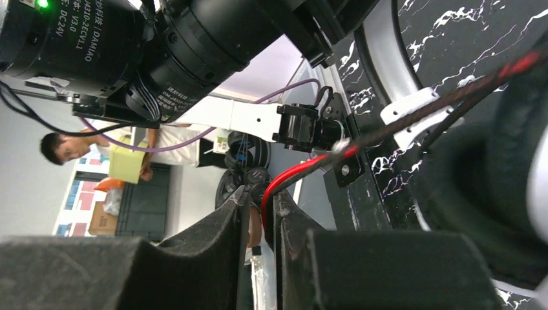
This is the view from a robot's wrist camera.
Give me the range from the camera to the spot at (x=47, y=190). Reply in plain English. That's 225.1 cm.
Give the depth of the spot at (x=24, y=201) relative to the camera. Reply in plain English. 215.9 cm.
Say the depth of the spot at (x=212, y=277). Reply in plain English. Somewhere near 6.3 cm.
